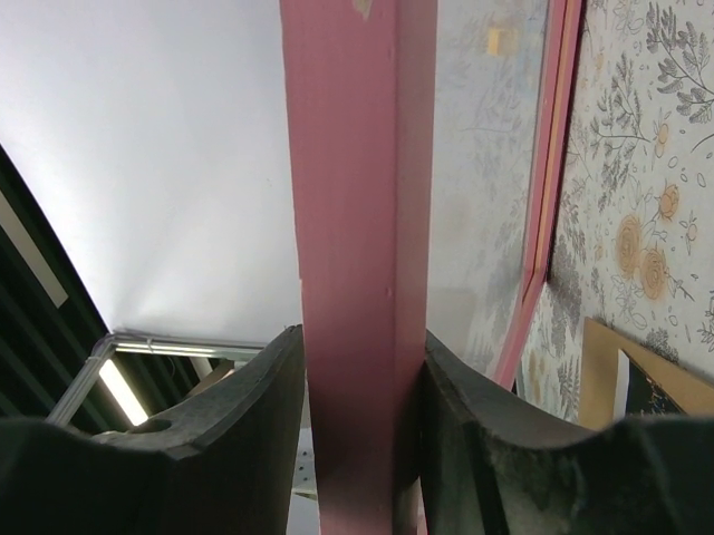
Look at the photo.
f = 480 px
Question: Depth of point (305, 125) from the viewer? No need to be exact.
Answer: It's 9 cm away.

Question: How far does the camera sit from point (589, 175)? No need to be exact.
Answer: About 37 cm.

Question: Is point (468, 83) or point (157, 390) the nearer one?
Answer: The nearer one is point (468, 83).

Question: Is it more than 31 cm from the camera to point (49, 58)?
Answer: yes

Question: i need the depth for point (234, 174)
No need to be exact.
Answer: 83 cm or so.

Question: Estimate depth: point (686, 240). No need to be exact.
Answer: Roughly 22 cm from the viewpoint.

